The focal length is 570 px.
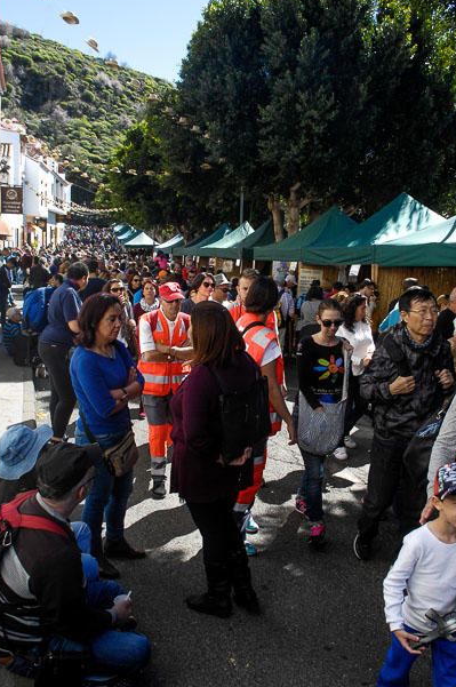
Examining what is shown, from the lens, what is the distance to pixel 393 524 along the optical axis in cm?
453

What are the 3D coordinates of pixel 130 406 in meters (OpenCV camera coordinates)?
(-1.32, 0.85, 7.81)

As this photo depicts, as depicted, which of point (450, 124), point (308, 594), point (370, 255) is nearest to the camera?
point (308, 594)

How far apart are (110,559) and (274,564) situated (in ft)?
3.61

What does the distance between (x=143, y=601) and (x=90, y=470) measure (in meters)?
1.32

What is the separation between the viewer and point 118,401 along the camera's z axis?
3.47 metres

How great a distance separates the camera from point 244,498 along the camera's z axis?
146 inches

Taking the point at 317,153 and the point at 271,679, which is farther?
the point at 317,153

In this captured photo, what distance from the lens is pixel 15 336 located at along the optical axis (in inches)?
415

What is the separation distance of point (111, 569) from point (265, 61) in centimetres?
1550

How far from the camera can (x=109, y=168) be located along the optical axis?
37.3m

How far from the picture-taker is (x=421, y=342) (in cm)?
347

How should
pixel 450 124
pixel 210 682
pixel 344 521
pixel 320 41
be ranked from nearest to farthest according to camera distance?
pixel 210 682 → pixel 344 521 → pixel 320 41 → pixel 450 124

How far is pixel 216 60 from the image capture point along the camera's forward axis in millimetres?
16261

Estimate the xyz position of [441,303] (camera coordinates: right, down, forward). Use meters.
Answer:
(2.45, -0.46, 6.50)

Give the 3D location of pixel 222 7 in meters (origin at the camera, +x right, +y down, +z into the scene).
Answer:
(-0.16, -9.45, 15.96)

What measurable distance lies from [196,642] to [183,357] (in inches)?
91.4

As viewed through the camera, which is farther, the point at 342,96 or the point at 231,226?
the point at 231,226

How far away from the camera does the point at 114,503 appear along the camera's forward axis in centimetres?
368

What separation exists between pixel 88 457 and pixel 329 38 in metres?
15.3

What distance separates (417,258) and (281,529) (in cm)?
477

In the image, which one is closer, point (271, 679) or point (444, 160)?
point (271, 679)

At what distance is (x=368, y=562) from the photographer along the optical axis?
3885 mm
